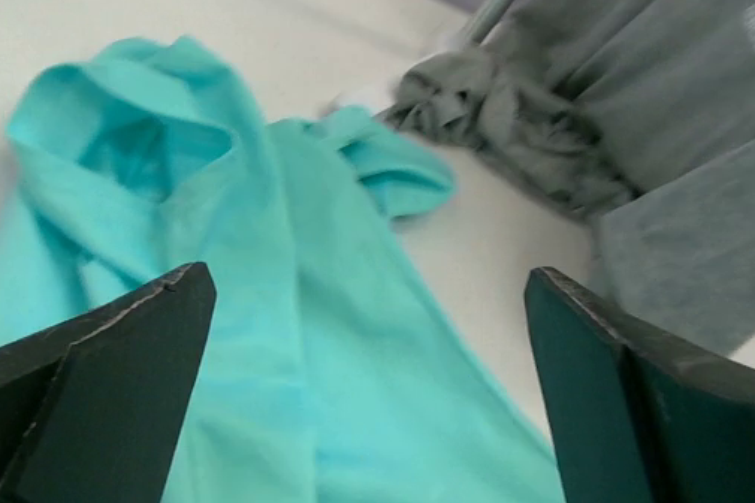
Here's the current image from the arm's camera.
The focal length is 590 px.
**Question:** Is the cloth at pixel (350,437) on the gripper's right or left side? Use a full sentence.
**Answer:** For alignment with the cloth at pixel (350,437), the direction of travel is left.

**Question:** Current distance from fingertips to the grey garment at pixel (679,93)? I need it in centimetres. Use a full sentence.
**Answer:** The grey garment lies roughly 40.0 centimeters from the fingertips.

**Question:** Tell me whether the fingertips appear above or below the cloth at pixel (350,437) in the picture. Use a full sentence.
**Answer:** The fingertips appear above the cloth at pixel (350,437) in the picture.

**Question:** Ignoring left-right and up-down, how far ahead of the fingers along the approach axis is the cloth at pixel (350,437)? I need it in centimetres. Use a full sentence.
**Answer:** To be level with the cloth at pixel (350,437), the gripper must still advance 2.7 centimeters.

